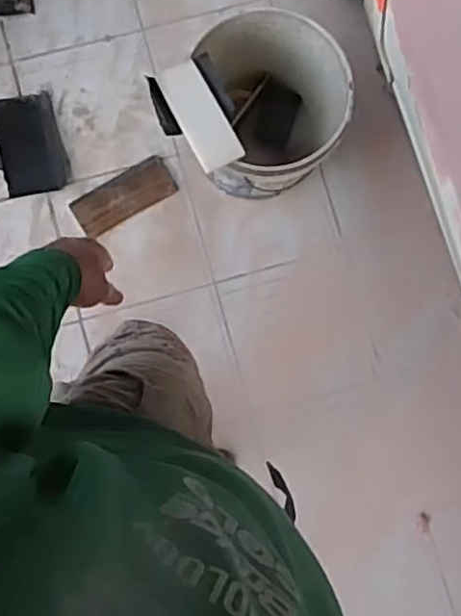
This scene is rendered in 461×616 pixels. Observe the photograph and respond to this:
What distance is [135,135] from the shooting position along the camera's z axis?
1565mm

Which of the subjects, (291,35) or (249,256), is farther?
(249,256)

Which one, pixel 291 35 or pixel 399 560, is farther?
pixel 399 560

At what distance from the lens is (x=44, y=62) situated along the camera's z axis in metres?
1.575

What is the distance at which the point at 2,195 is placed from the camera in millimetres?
1547

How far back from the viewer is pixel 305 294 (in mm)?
1559

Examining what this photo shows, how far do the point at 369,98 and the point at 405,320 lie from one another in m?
0.502

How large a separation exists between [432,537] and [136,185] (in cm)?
104.2

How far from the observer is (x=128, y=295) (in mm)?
1555

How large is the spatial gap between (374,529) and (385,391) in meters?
0.315

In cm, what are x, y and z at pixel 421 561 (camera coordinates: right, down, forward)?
(42.6, 56.7, 151.9)

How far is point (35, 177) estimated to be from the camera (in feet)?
5.056

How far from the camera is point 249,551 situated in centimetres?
31.5

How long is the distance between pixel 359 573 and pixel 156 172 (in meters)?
1.023

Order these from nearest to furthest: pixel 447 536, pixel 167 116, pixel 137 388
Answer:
1. pixel 137 388
2. pixel 167 116
3. pixel 447 536

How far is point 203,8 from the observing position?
5.253ft

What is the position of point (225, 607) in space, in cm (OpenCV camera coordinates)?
(-0.2, 10.9, 24.6)

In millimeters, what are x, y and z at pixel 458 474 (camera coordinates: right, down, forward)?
(512, 373, 1525)

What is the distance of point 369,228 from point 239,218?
296mm

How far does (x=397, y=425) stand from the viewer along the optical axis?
1.557 metres

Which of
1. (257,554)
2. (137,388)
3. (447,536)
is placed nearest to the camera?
(257,554)

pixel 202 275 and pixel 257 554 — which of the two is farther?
pixel 202 275

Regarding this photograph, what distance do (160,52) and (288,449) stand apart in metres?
0.977
